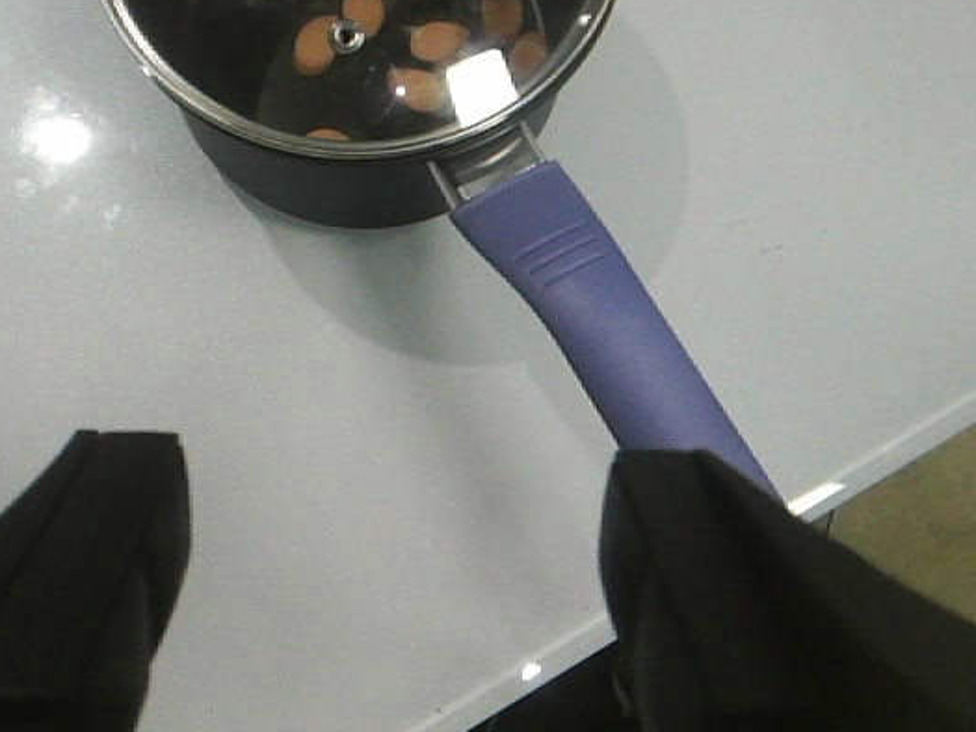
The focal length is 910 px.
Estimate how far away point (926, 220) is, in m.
0.366
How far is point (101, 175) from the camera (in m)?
0.367
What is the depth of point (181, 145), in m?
0.370
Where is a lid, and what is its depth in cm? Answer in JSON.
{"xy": [315, 15], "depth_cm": 38.0}
